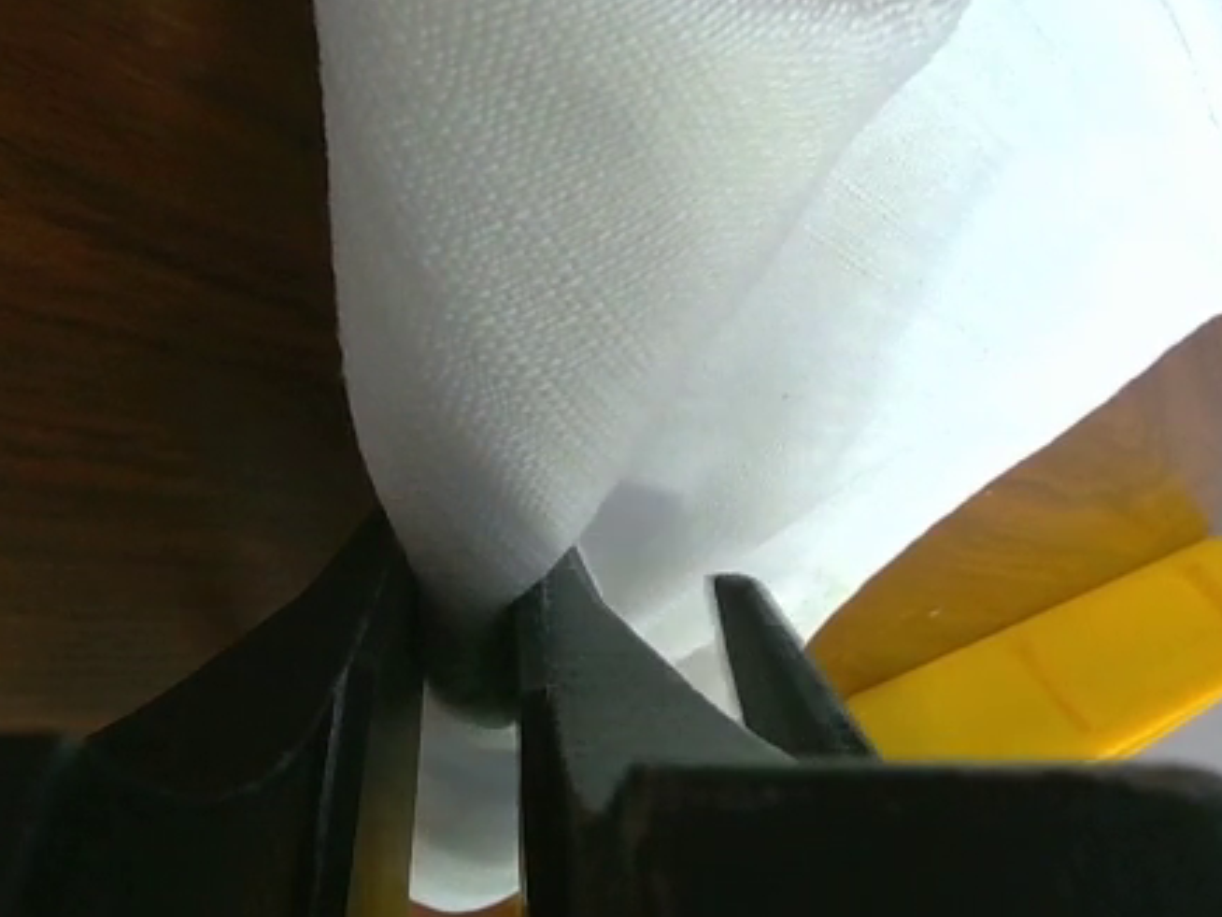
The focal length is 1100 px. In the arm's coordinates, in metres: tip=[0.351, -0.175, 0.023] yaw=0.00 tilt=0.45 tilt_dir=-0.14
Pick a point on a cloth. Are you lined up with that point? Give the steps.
Cloth: pixel (797, 124)
Going straight down, the gripper lands at: (437, 457)
Error right in the picture ≈ 0.034 m
Error up in the picture ≈ 0.062 m
Picture right, in the arm's axes = (cos(yaw), sin(yaw)) = (cos(0.00), sin(0.00)) = (1.000, 0.000)
Picture up, in the arm's axes = (-sin(yaw), cos(yaw)) = (0.000, 1.000)
Move = error right · picture right + error up · picture up = 0.034 · (1.000, 0.000) + 0.062 · (0.000, 1.000) = (0.034, 0.062) m
Target = tip + move = (0.351, -0.175) + (0.034, 0.062) = (0.385, -0.113) m
Distance to move = √(0.034² + 0.062²) = 0.071 m
Lined up (within 0.02 m)? 0.071 ≥ 0.02, so no
